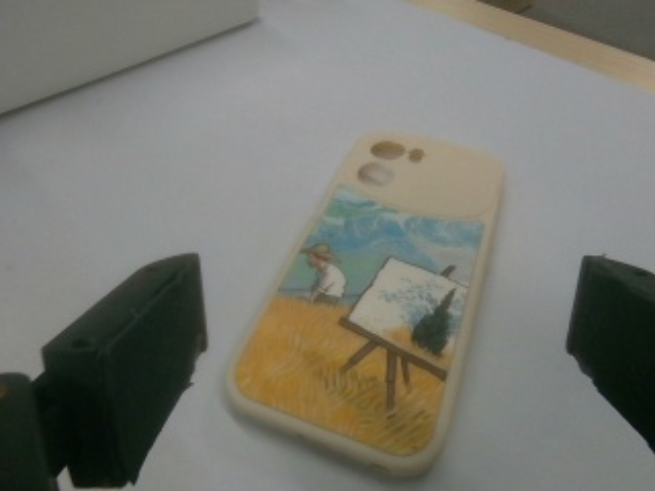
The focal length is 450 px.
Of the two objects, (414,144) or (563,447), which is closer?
(563,447)

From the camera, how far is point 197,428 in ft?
0.518

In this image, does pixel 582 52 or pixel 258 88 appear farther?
pixel 582 52

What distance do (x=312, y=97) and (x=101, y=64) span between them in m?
0.141

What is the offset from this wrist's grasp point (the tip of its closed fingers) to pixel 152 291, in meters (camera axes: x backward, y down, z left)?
(0.045, 0.000, 0.039)

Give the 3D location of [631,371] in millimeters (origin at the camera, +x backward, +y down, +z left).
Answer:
(-75, 22, -53)

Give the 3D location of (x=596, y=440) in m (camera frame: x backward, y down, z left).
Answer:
(-0.150, 0.068, -0.094)

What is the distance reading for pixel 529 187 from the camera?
23.2 cm

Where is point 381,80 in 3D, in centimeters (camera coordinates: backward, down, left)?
(-30.4, -11.3, -3.8)

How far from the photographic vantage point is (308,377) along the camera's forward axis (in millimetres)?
154

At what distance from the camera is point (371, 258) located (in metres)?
0.187

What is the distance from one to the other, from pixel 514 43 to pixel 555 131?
0.113 m

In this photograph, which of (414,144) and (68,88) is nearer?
(414,144)

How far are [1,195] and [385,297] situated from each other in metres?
0.209

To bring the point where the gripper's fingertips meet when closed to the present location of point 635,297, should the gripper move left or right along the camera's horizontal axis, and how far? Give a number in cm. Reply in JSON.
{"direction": "right", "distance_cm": 4.0}

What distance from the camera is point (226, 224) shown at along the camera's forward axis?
221 mm

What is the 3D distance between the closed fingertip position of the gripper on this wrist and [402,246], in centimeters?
8.1

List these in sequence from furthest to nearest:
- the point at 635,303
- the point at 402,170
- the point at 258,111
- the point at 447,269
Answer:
1. the point at 258,111
2. the point at 402,170
3. the point at 447,269
4. the point at 635,303

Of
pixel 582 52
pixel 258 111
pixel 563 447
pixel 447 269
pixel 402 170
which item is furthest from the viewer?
pixel 582 52

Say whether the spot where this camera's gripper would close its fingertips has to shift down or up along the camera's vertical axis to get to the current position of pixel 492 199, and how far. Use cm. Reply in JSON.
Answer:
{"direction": "up", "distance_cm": 2.9}

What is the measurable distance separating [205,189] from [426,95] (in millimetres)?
156

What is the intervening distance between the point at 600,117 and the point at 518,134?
5.9 cm

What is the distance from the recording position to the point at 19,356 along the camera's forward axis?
178 millimetres

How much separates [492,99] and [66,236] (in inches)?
10.24

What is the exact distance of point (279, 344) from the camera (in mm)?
163

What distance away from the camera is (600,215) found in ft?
0.715

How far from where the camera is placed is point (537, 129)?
26.5 cm
